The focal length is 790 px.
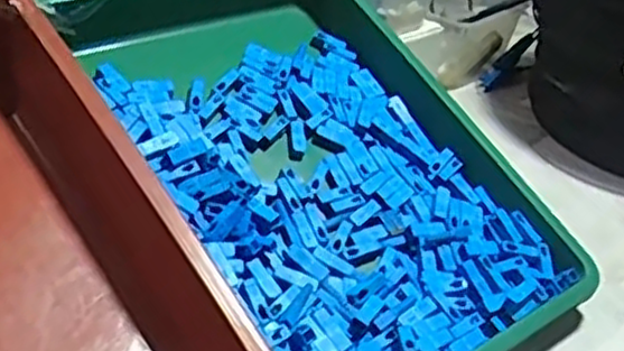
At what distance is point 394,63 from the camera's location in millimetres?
545

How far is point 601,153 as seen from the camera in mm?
639

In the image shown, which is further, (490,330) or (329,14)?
(329,14)

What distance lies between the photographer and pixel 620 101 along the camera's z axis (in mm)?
597

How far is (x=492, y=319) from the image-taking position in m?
0.447

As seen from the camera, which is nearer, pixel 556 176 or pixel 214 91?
pixel 214 91

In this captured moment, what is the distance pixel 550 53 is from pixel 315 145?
0.252m

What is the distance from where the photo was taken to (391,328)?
424mm

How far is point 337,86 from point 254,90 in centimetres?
6.2

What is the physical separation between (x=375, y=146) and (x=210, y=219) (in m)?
0.136

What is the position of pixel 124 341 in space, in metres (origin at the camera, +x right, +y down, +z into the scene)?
(-0.090, 0.080, 0.391)

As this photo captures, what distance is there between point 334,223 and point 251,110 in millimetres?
93

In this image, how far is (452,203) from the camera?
499mm

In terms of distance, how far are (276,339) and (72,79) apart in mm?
173

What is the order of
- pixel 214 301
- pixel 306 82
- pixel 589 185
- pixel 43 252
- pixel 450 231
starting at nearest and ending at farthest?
pixel 214 301 < pixel 43 252 < pixel 450 231 < pixel 306 82 < pixel 589 185

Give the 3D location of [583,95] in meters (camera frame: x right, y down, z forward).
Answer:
(0.217, -0.064, 0.621)

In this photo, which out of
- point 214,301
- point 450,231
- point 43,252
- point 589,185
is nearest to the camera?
point 214,301

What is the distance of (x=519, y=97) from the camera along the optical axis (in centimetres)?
74.3

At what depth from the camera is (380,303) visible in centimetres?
43.5

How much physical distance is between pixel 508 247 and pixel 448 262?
1.74 inches

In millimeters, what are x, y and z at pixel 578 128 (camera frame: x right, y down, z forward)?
(222, -39, 646)

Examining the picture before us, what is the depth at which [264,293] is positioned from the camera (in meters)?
0.420

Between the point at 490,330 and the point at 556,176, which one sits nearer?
the point at 490,330
